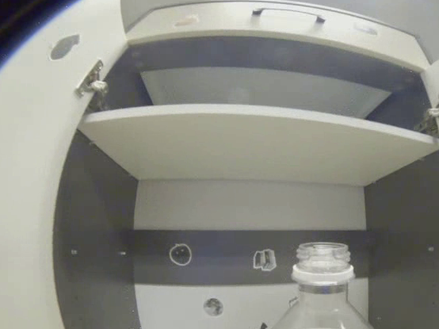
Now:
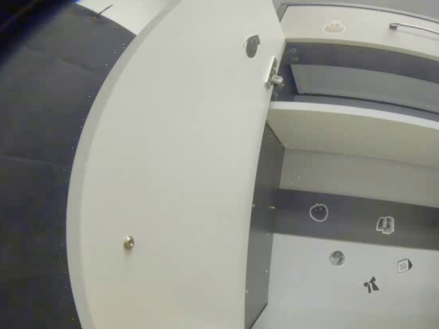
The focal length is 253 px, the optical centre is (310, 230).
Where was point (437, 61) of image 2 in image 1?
[309, 42]
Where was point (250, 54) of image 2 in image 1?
[57, 55]
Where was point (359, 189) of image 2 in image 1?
[224, 218]
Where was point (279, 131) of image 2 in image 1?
[119, 156]
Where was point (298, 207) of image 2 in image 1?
[156, 250]
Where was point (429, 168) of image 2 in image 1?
[310, 184]
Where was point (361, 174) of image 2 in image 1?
[226, 199]
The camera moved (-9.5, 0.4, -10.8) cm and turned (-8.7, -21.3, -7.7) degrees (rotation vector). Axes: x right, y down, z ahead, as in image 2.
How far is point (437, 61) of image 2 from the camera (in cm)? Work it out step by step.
Match in image 1: (309, 42)
Lens distortion: too large to triangulate
Depth by eye ≈ 32.6 cm
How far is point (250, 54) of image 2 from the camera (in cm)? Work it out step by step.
Match in image 1: (57, 55)
Lens distortion: too large to triangulate
Depth by eye ≈ 22.0 cm
